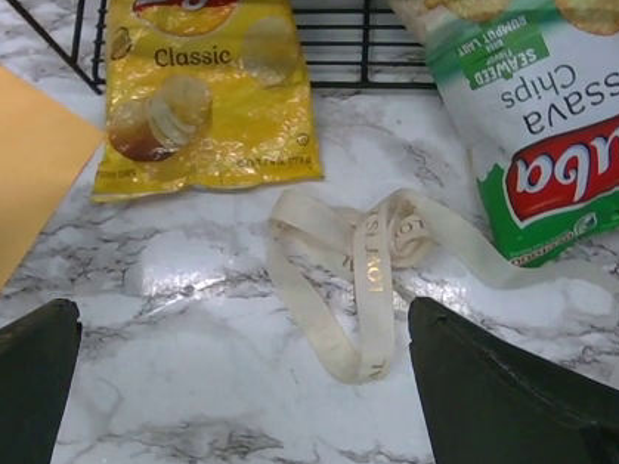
Q1. What's the depth to the surface at (365, 31)? Tell me briefly.
A1. Roughly 44.6 centimeters.

Q2. What's the range from the camera to the surface at (334, 127)? Tell me briefly.
A2. Estimated at 44.7 centimeters.

Q3. Between the surface at (16, 6) and the surface at (401, 321), how much farther out is the latter? Tell me briefly.
A3. That's about 8.7 centimeters.

Q4. Let me know the depth of the surface at (500, 343). Tell me briefly.
A4. The depth is 11.2 centimeters.

Q5. Would you say the surface at (253, 101) lies more than 32 centimeters from where the camera is? (Y/N)
A5. Y

Q6. Need depth of the surface at (476, 136) from the camera. Tell me briefly.
A6. Estimated at 39.5 centimeters.

